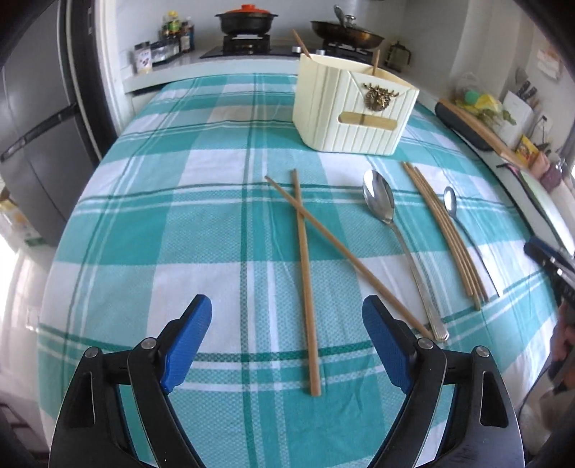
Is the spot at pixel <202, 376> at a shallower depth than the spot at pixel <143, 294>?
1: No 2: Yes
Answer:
2: Yes
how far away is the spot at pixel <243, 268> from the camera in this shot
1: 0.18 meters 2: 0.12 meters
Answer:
1: 0.18 meters
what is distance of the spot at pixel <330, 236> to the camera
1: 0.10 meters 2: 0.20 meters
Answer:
2: 0.20 meters
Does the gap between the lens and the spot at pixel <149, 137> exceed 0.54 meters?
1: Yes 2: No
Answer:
2: No
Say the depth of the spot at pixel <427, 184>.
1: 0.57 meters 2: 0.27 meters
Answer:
2: 0.27 meters
